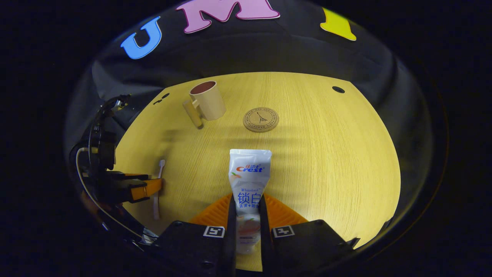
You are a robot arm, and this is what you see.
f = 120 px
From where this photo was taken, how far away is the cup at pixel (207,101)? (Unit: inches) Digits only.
11.2
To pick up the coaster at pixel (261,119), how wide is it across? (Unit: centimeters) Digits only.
9.0
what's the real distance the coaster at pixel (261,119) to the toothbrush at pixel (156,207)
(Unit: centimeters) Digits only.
38.1
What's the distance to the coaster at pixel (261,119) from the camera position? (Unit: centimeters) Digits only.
31.0
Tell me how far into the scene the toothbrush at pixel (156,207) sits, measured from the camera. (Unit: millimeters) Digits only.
207
